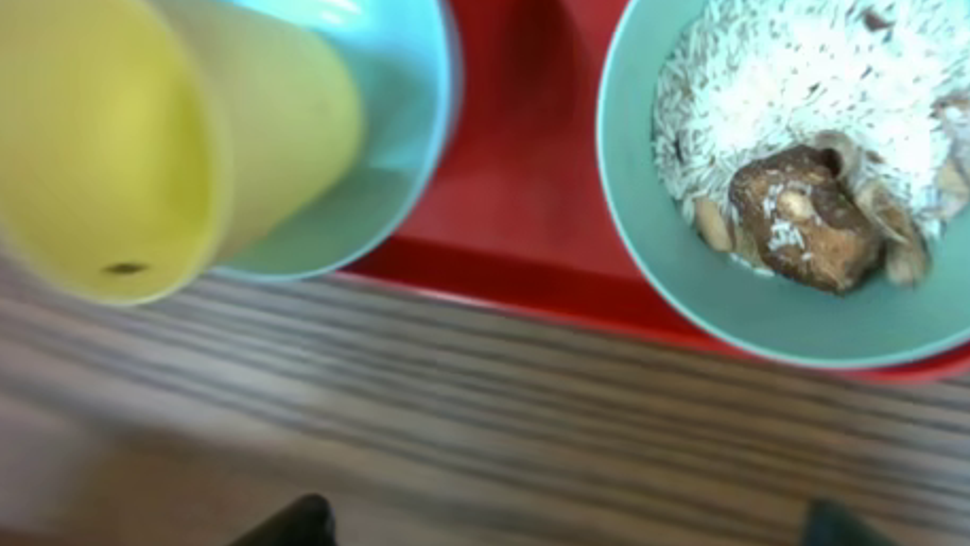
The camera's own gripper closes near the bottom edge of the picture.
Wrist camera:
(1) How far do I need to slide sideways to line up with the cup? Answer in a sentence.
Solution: Lining my fingers up with the cup takes a sideways move of 10.7 cm left.
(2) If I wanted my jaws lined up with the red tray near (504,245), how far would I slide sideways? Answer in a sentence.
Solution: The sideways correction needed to align the end effector with the red tray is 2.2 cm left.
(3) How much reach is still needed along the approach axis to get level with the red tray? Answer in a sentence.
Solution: The gripper's remaining advance to be level with the red tray is 14.7 cm.
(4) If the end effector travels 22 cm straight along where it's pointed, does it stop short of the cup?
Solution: No
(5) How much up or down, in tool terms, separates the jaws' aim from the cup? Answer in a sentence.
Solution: In gripper coordinates, the vertical delta from the gripper's pointing axis to the cup is 3.6 cm up.
